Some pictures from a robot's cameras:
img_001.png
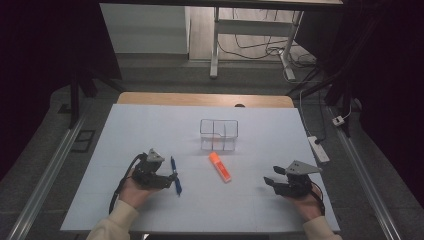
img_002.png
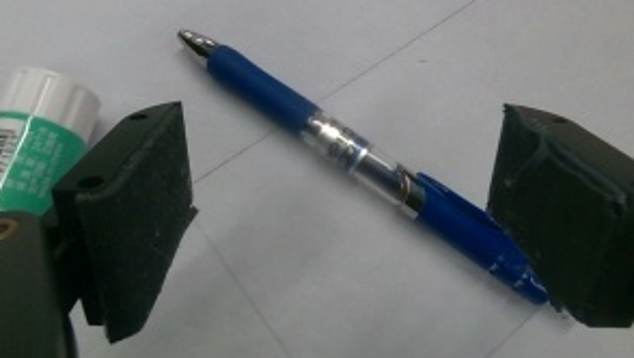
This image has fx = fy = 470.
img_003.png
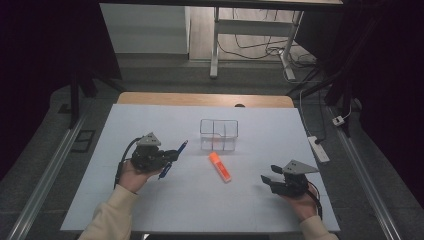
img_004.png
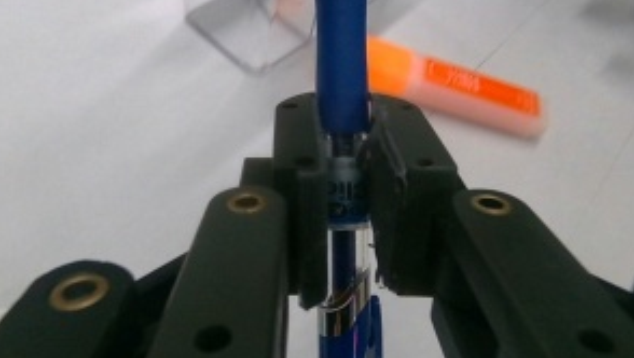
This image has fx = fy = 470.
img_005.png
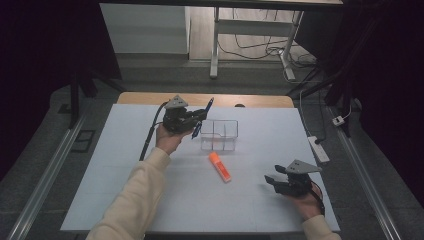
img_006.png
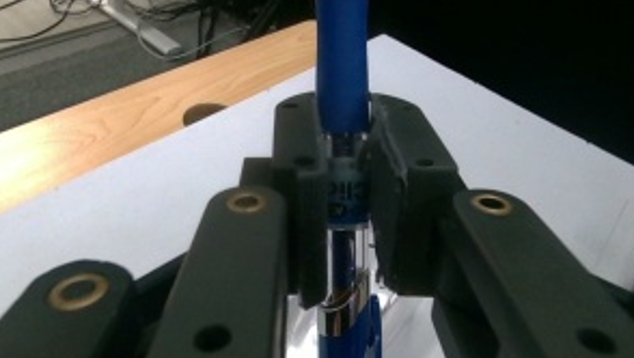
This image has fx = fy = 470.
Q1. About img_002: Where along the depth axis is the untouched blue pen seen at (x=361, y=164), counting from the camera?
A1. 5.6 in.

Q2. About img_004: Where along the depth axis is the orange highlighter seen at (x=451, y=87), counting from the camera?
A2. 9.5 in.

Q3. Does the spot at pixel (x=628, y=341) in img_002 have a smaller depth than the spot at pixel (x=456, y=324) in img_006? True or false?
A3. False.

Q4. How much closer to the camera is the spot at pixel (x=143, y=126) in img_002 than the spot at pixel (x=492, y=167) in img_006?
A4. 12.2 in.

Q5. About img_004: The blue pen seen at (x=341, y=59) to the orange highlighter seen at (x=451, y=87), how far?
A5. 6.3 in.

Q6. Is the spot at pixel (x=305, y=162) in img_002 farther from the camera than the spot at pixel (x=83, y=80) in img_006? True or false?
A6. False.

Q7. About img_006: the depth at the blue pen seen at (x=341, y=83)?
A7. 4.0 in.

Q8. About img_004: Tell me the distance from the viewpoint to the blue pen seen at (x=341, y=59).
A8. 3.8 in.

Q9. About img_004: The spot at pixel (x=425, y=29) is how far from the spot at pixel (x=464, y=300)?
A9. 9.6 in.

